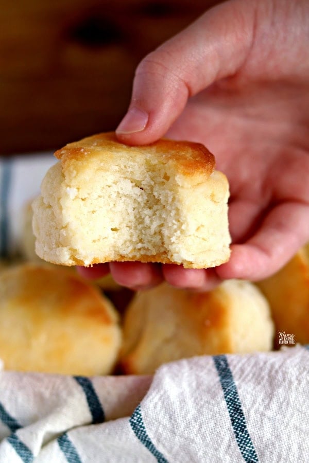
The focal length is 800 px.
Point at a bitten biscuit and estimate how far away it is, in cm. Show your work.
Position in the image: (133, 205)
Endpoints: (34, 203), (226, 207)
Apparent size = √((226 − 34)² + (207 − 203)²) = 192 px
Actual size ≈ 6.3 cm
Distance from the camera = focal length × actual size / apparent size = 800 × 6.3 / 192 = 26.2 cm
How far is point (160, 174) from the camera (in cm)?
26.1
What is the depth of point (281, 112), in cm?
35.9
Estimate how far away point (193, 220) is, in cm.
26.0
